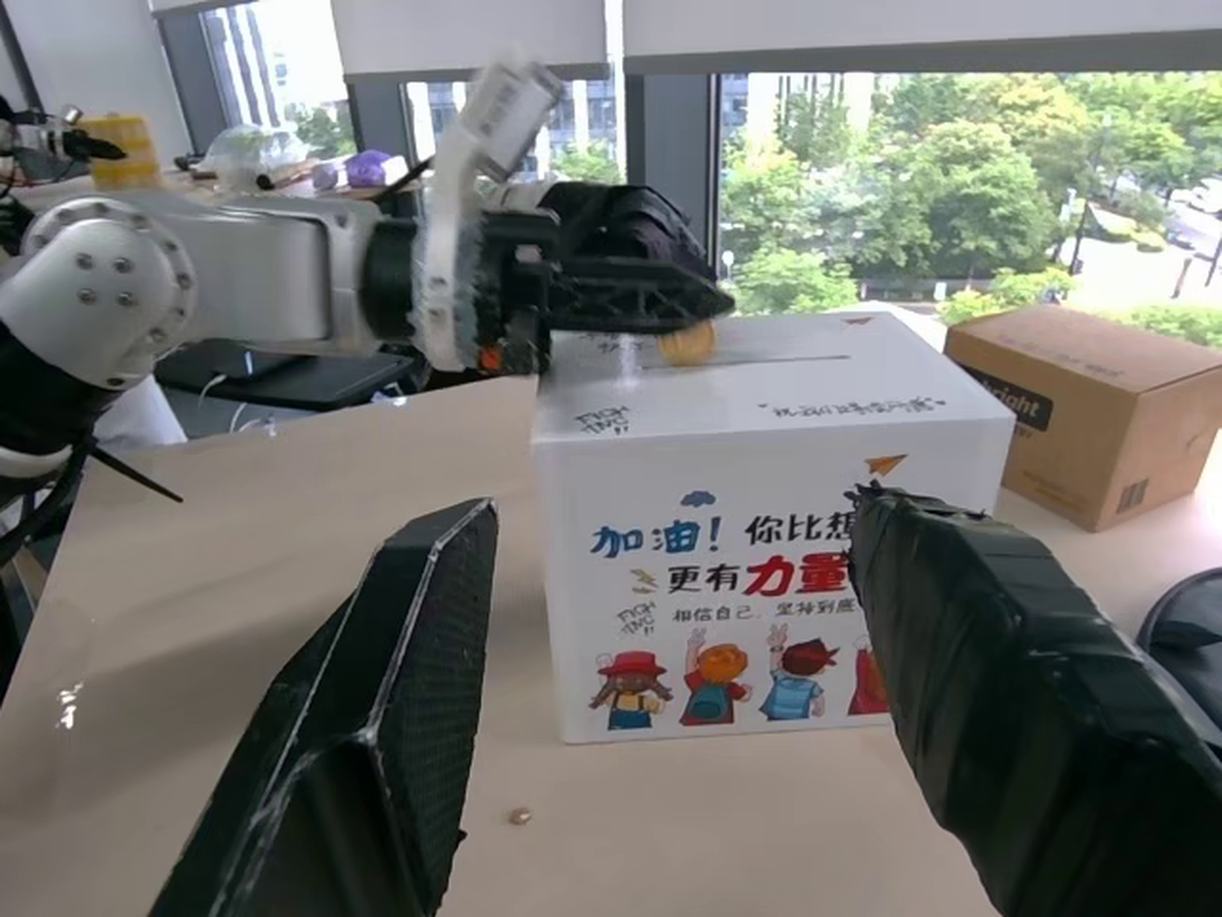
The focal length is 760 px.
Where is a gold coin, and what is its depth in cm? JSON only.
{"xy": [684, 341], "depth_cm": 29.7}
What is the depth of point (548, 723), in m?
0.346
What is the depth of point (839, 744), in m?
0.327
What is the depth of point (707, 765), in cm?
32.1
